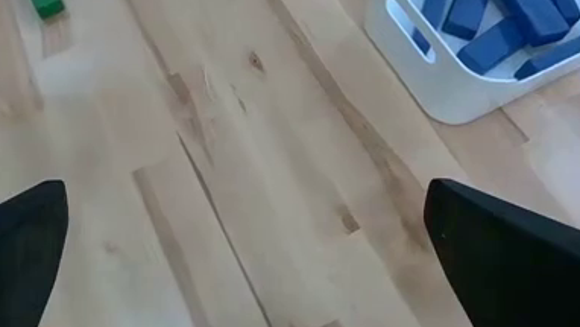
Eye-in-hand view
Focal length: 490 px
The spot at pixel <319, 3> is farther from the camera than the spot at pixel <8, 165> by 7.2 cm.
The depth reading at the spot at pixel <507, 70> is 40.4 cm.
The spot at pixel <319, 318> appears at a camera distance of 33.7 cm.
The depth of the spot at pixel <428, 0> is 40.9 cm.
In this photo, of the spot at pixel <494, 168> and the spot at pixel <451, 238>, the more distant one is the spot at pixel <494, 168>.
